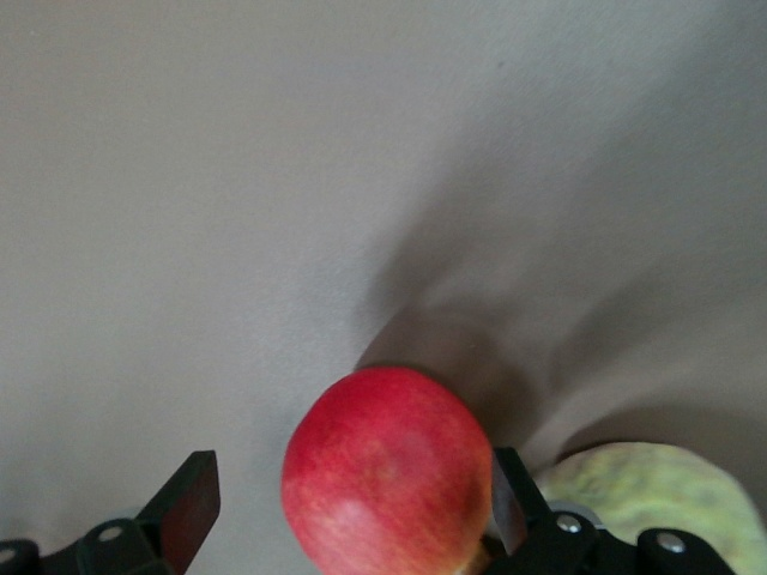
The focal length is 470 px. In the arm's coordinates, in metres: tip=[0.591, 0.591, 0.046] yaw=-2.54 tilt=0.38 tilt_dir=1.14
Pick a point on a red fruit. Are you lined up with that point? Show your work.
Red fruit: pixel (386, 473)
Where the gripper would land: (355, 458)
Gap right in the image ≈ 0.016 m
Gap up in the image ≈ 0.009 m (as if seen from straight overhead; perspective puts the point's pixel below the landing spot)
Image right, in the arm's axes = (cos(yaw), sin(yaw)) = (cos(-2.54), sin(-2.54)) = (-0.824, -0.566)
Image up, in the arm's axes = (-sin(yaw), cos(yaw)) = (0.566, -0.824)
Move = gap right × image right + gap up × image up = 0.016 × (-0.824, -0.566) + 0.009 × (0.566, -0.824) = (-0.008, -0.016) m
Goal = tip + move = (0.591, 0.591) + (-0.008, -0.016) = (0.583, 0.575) m
Length of the move = √((-0.008)² + (-0.016)²) = 0.018 m
Lined up (within 0.02 m)? 0.018 < 0.02, so yes
